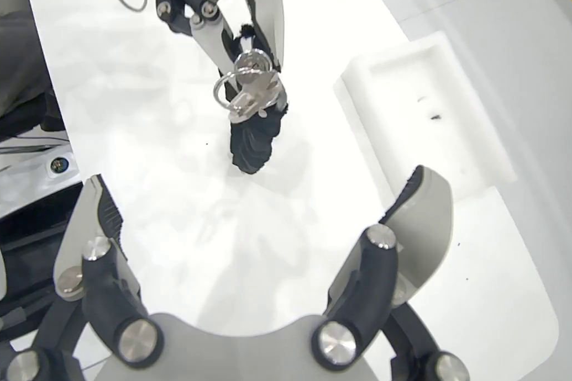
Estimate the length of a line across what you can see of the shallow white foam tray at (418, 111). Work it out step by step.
Actual span ≈ 18.8 cm
Edges: (360, 150), (480, 100)
Span in the image = √((480 − 360)² + (150 − 100)²) = 130 px
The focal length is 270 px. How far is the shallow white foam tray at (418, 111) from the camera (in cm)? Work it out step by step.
Depth = focal length × actual span / span in the image = 270 × 18.8 / 130 = 39.0 cm
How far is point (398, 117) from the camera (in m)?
0.414
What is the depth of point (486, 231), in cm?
38.9
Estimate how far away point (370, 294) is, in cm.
6.7
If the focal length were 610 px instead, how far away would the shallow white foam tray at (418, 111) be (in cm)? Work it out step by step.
Depth = focal length × actual span / span in the image = 610 × 18.8 / 130 = 88.2 cm
